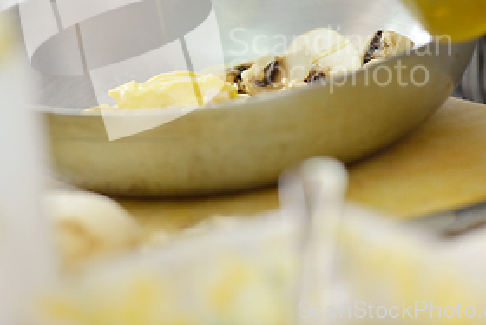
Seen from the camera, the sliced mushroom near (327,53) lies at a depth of 806 mm.
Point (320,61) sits 799 mm from the camera.
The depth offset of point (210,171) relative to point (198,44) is -197 mm.
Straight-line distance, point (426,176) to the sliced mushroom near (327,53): 123 mm.
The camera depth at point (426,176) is 712 mm.
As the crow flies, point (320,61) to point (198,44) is 114 mm.
